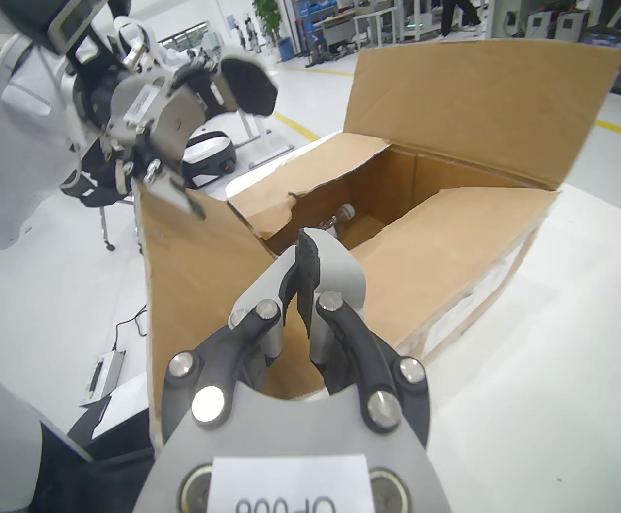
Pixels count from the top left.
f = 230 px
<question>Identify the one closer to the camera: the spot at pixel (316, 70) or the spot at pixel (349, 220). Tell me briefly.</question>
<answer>Looks like the spot at pixel (349, 220).</answer>
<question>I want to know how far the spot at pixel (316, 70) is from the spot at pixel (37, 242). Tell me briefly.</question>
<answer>Estimated: 4.92m.</answer>
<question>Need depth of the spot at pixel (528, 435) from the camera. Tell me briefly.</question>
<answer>Estimated at 0.20m.</answer>
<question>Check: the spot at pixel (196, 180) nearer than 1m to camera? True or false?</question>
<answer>False</answer>
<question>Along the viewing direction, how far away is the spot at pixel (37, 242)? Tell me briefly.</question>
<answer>About 2.49m from the camera.</answer>
